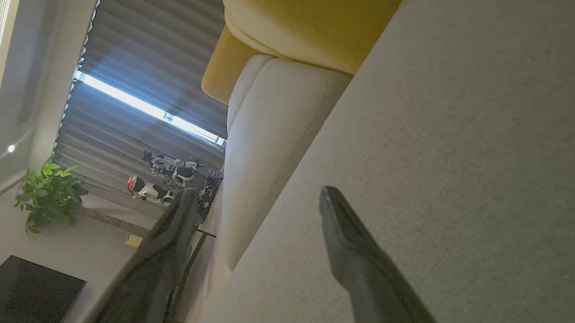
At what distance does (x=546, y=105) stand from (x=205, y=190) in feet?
11.777

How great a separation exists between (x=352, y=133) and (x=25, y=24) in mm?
3844

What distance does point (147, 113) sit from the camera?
380.3 cm

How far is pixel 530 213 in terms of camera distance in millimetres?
164

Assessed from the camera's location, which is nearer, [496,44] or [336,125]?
[496,44]

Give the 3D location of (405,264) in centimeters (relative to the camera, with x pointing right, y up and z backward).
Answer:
(8.0, -7.0, -21.3)

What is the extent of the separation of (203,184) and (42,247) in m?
1.808

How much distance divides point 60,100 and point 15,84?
0.600 metres

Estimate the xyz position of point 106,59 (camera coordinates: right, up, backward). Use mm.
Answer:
(-2212, 1253, -3524)

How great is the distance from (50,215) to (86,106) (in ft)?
4.752

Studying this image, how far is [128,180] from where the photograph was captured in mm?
4037

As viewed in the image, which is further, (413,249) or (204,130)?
(204,130)

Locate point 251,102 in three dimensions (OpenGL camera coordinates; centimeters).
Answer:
(-16.5, 26.7, -137.2)

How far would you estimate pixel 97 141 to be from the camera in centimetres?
382.5

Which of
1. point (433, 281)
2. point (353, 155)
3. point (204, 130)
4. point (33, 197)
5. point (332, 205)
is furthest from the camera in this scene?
point (204, 130)

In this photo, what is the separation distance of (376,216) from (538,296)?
11.8 centimetres

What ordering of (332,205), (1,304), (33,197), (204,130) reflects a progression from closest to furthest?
(332,205) < (1,304) < (33,197) < (204,130)

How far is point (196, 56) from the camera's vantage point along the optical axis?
3675mm

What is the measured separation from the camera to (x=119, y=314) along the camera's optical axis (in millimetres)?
58

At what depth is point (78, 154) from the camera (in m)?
3.833

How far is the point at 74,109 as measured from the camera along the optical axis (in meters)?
3.645

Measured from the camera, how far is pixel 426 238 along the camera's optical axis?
208mm

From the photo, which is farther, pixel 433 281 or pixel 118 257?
pixel 118 257
